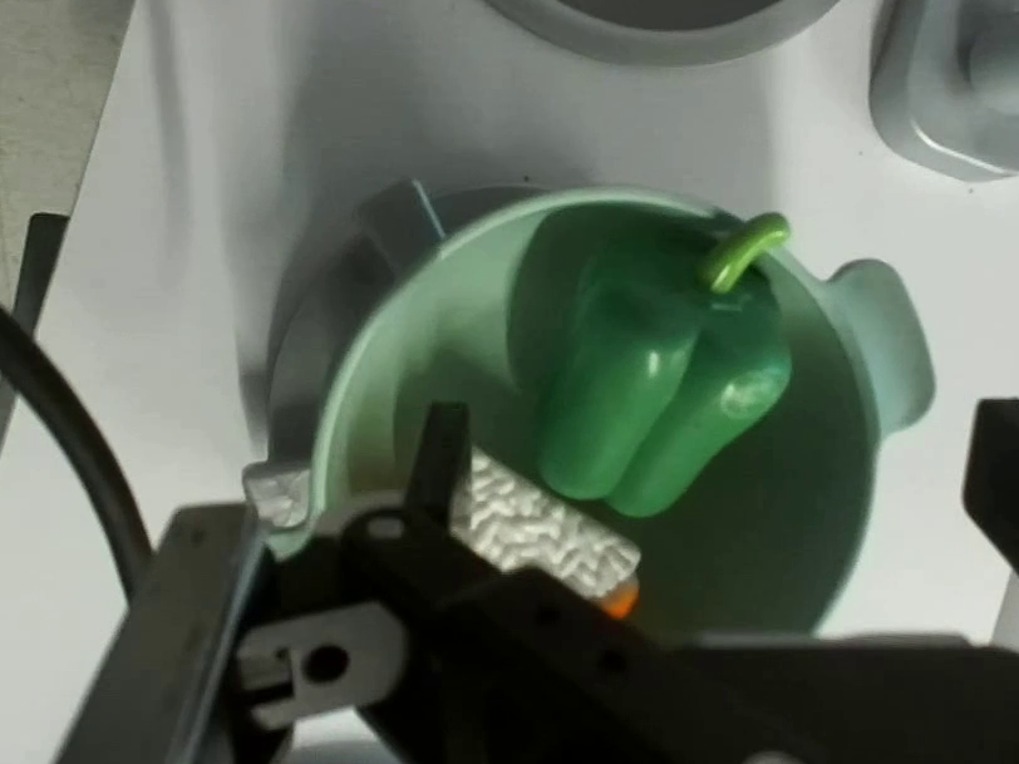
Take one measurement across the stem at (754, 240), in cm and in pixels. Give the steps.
Physical size ~ 1.9 cm
Edge pixels: (707, 283), (782, 215)
Size in pixels = sqrt((782 - 707)**2 + (283 - 215)**2) = 101 px
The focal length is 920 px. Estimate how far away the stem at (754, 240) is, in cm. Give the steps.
Distance = focal length * physical size / size in pixels = 920 * 1.9 / 101 = 17.3 cm
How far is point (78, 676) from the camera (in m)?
0.238
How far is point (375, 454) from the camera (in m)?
0.204
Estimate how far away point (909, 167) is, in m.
0.275
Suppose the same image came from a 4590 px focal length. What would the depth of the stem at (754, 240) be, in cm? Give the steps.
Distance = focal length * physical size / size in pixels = 4590 * 1.9 / 101 = 86.3 cm
